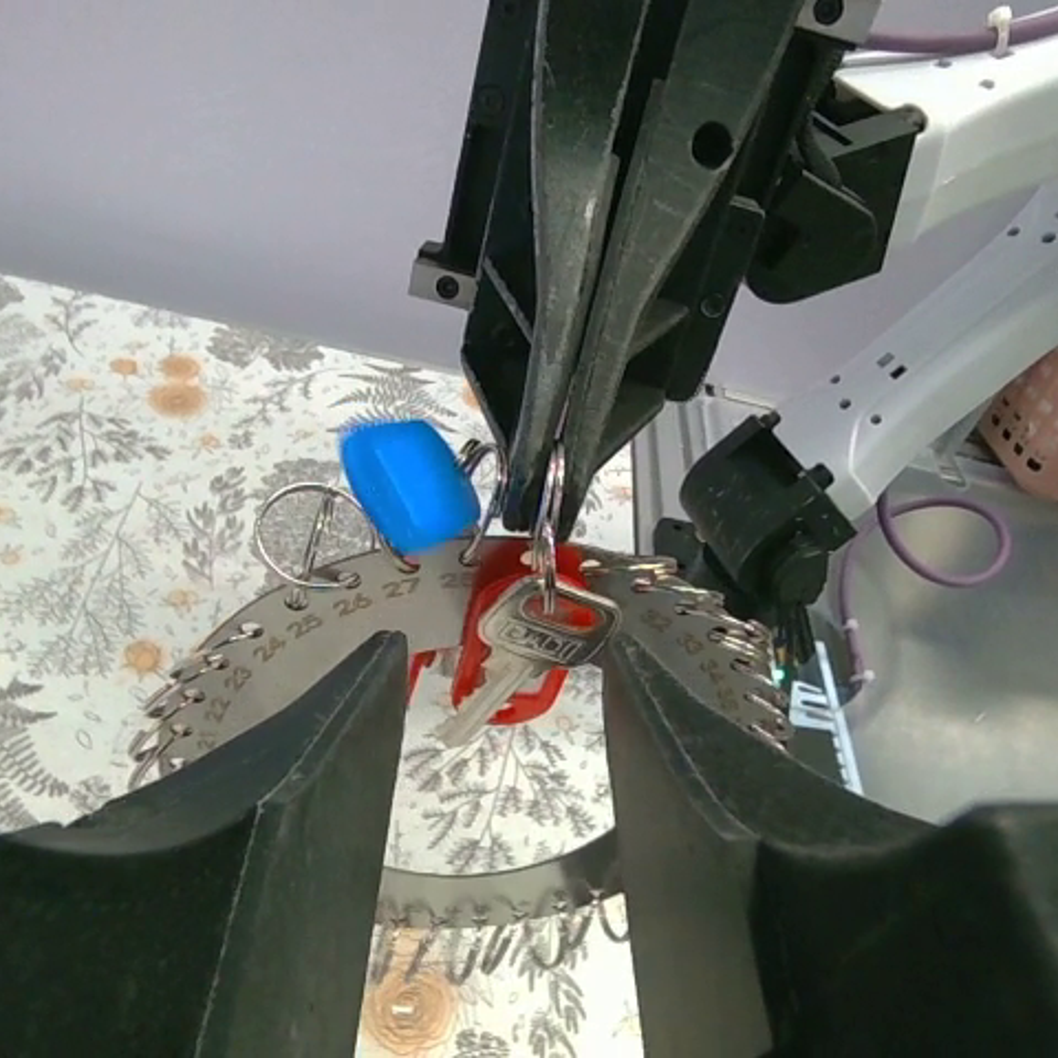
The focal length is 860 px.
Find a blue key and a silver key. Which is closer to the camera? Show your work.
Blue key: pixel (411, 486), depth ≈ 13.0 cm
Silver key: pixel (527, 640), depth ≈ 16.1 cm
Comparison: 13.0 < 16.1
Closer: blue key
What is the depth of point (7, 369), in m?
0.608
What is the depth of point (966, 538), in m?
0.714
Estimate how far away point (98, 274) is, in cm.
75.5
